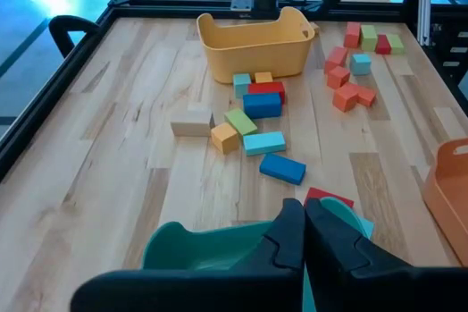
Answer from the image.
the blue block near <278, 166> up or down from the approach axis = down
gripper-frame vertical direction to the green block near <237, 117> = down
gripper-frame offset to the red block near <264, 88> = 3cm left, then 1cm up, then 41cm forward
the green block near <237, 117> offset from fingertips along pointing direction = 37cm
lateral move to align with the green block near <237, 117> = 7cm left
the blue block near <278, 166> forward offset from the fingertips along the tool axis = 28cm
